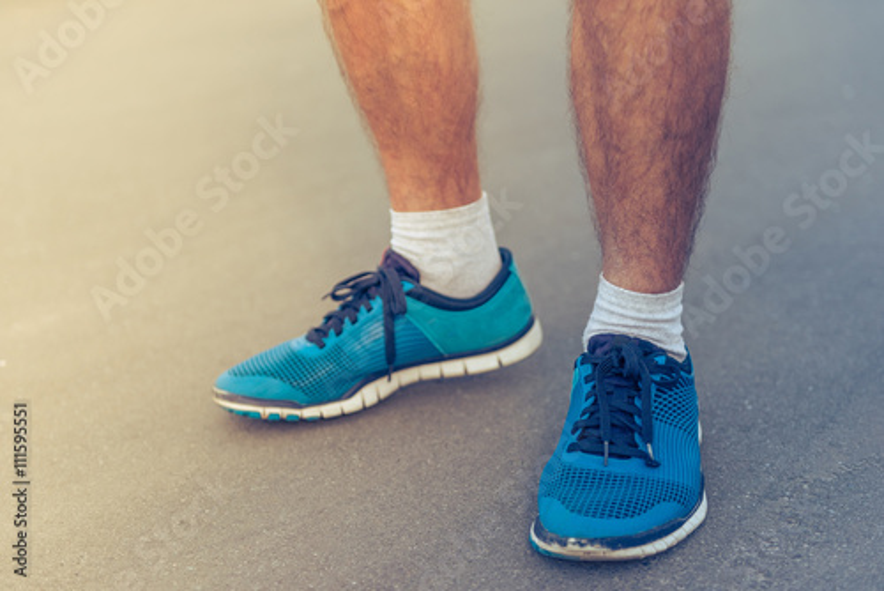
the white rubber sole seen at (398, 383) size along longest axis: 0.27 meters.
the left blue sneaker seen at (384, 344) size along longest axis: 0.27 meters.
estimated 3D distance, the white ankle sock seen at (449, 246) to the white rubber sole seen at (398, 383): 0.12 meters.
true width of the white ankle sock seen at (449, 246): 0.09 meters.
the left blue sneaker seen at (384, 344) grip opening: 0.10 meters.
